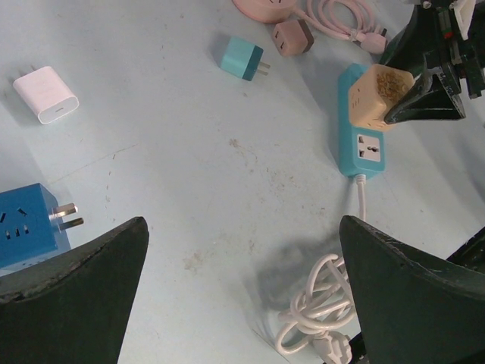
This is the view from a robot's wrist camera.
To sit at the horizontal centre of the frame, the blue cube socket adapter @ 10,228 should move right.
If the blue cube socket adapter @ 10,228 were picked up and set down at the small teal adapter @ 241,58, it would have traveled across the image to the right.
Left/right direction to push the small teal adapter @ 241,58 to the white wall charger @ 45,94: left.
